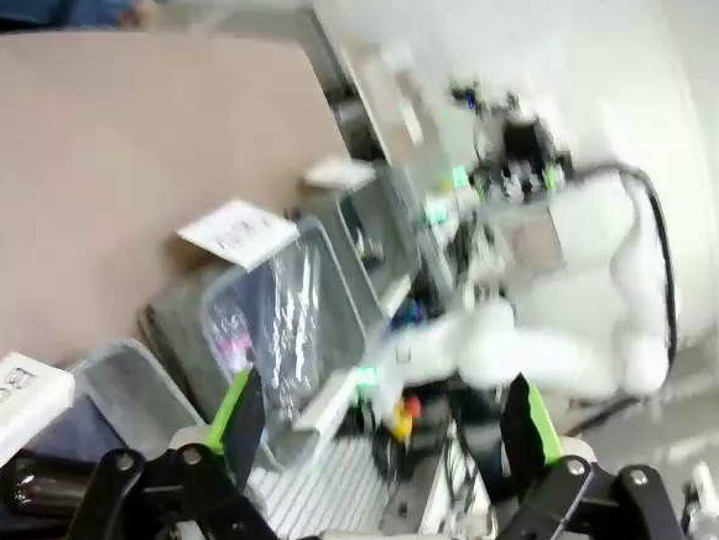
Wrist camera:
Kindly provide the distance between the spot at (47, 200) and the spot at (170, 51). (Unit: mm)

327 millimeters.

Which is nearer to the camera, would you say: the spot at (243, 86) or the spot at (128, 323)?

The spot at (128, 323).

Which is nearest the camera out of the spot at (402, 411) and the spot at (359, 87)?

The spot at (402, 411).

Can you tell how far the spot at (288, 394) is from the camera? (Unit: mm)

611 millimeters.

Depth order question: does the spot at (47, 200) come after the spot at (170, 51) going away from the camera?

Nope.

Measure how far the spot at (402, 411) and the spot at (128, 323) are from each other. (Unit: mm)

825 millimeters.

